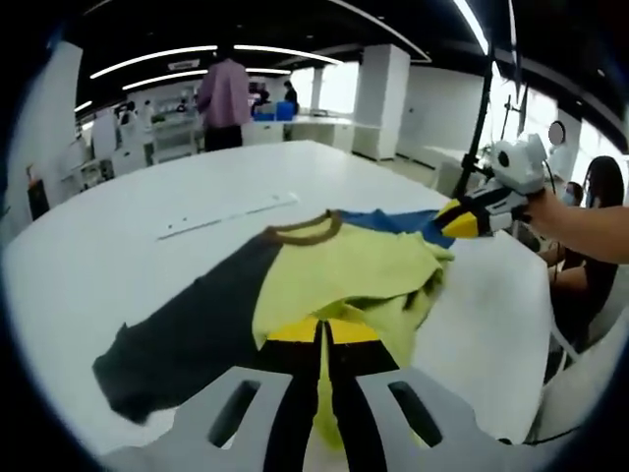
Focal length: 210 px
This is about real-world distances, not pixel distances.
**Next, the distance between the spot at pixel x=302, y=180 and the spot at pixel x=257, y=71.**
22.6 ft

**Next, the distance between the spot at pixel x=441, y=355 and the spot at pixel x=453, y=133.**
15.5 ft

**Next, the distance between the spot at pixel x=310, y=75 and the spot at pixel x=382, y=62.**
9.4 ft

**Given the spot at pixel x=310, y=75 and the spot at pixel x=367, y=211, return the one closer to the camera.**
the spot at pixel x=367, y=211

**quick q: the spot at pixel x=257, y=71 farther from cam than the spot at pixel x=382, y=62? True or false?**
true

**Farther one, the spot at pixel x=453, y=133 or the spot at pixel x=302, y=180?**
the spot at pixel x=453, y=133

